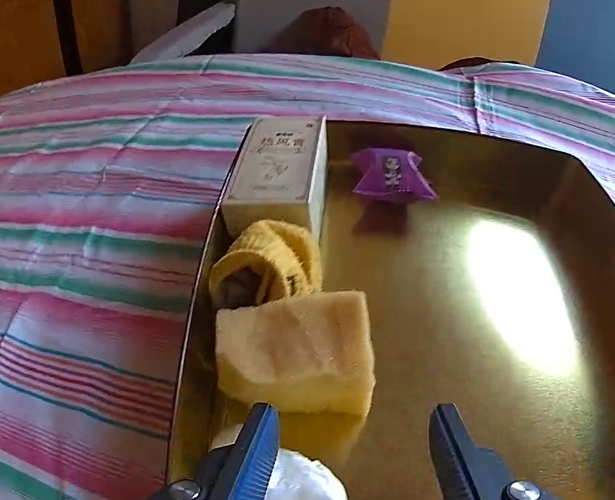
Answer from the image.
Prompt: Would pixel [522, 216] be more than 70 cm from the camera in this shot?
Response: no

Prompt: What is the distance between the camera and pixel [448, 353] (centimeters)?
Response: Roughly 21.8 cm from the viewpoint.

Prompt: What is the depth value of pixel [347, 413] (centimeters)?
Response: Somewhere near 19.3 cm.

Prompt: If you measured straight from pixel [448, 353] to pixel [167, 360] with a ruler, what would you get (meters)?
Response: Looks like 0.162 m.

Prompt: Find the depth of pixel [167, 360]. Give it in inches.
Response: Looks like 8.5 in.

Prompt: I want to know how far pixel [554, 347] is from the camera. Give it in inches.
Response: 8.7 in.

